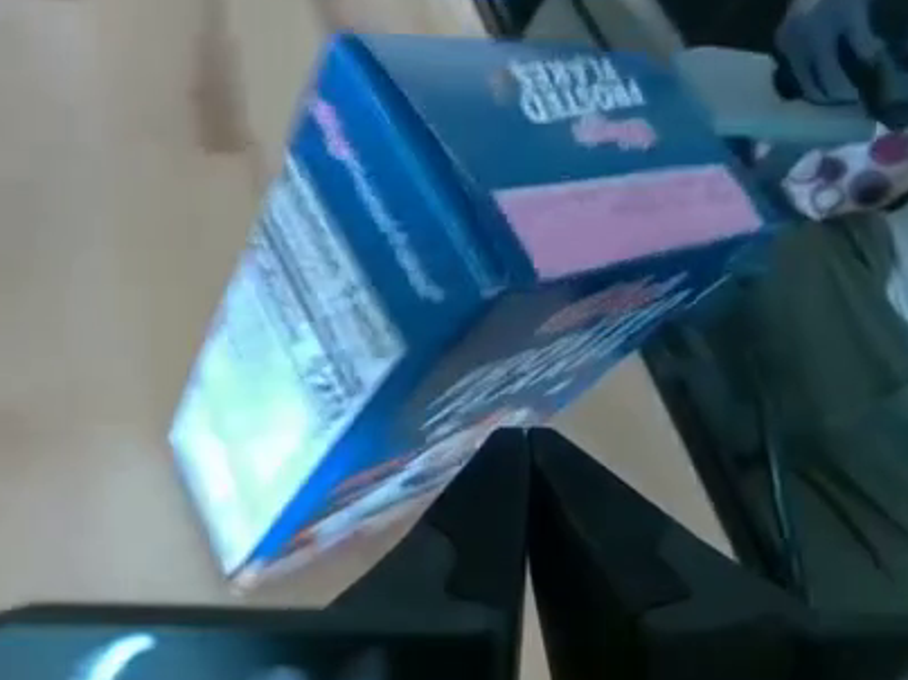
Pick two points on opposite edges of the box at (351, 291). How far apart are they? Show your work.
Real size ≈ 12.3 cm
Edge pixels: (176, 414), (665, 71)
Size in the image = √((665 - 176)² + (414 - 71)²) = 597 px
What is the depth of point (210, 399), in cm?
14.8
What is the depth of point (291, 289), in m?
0.112
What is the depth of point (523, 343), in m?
0.103
